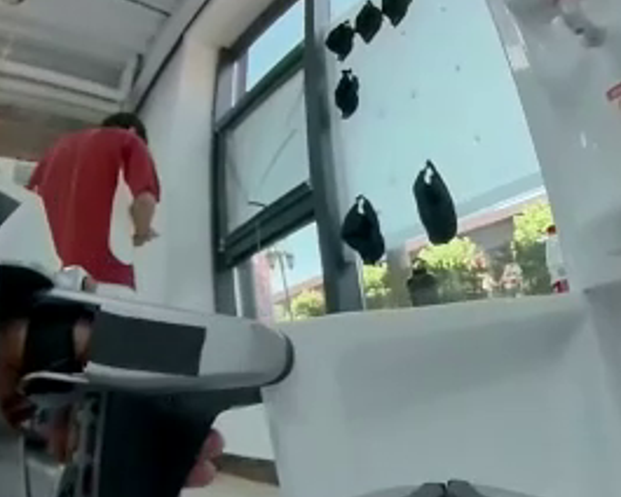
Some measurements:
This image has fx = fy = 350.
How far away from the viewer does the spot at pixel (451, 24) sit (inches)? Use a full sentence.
In camera coordinates, the spot at pixel (451, 24) has a depth of 46.7 inches.

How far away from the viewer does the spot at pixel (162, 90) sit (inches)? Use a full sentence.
In camera coordinates, the spot at pixel (162, 90) has a depth of 102.4 inches.

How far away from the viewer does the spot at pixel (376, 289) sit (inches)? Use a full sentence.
In camera coordinates, the spot at pixel (376, 289) has a depth of 50.1 inches.

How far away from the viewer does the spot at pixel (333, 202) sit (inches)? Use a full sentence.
In camera coordinates, the spot at pixel (333, 202) has a depth of 56.2 inches.

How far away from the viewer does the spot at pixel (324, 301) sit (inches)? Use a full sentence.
In camera coordinates, the spot at pixel (324, 301) has a depth of 57.9 inches.

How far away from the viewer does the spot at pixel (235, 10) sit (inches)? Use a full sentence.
In camera coordinates, the spot at pixel (235, 10) has a depth of 90.4 inches.

